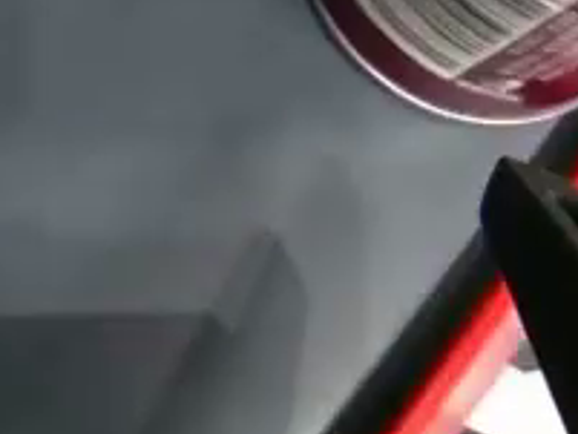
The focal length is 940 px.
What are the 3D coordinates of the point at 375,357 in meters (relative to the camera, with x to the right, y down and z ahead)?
(0.014, 0.024, 0.168)

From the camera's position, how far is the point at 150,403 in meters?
0.154

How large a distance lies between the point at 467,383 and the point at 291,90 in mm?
59

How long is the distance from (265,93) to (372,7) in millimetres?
23

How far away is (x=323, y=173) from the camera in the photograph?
172 mm

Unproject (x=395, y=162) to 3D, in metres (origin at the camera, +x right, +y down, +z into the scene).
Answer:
(0.017, -0.009, 0.177)

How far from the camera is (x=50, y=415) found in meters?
0.148

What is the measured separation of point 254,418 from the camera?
6.25 inches

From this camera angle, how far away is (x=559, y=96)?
17.1 cm

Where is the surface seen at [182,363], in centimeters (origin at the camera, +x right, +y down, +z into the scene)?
(-1.8, 2.4, 15.7)

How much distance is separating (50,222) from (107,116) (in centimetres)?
2.1

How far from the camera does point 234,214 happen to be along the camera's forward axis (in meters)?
0.165

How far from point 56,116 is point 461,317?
79 millimetres

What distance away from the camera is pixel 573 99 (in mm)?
175

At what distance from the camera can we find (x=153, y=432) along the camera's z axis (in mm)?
153

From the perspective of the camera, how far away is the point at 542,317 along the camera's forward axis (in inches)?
4.74

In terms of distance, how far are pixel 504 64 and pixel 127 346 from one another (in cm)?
7.4

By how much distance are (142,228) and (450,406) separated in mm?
62
